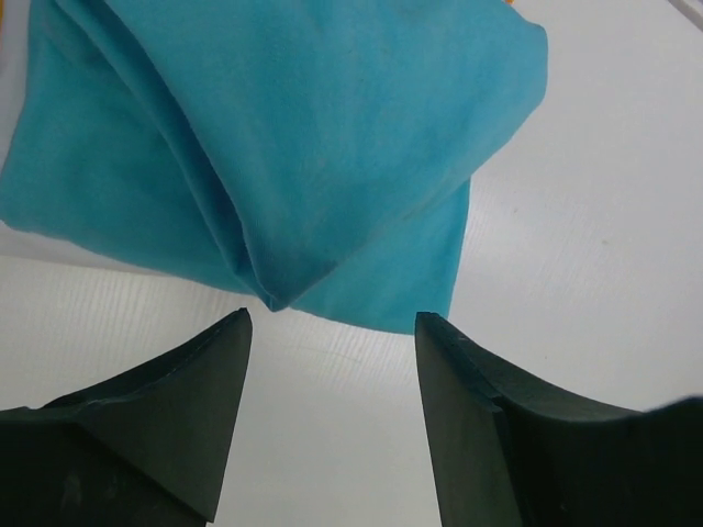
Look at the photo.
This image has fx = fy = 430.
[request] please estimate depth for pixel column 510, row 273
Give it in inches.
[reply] 13.7 in.
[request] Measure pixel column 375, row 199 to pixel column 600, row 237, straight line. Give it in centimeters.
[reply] 27.0 cm or so.
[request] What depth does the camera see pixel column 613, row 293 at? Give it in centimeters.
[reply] I'd say 39.9 cm.
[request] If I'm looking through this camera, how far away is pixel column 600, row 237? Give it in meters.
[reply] Roughly 0.370 m from the viewpoint.
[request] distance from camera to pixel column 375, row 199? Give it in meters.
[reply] 0.193 m.
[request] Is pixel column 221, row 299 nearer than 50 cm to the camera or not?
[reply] Yes.
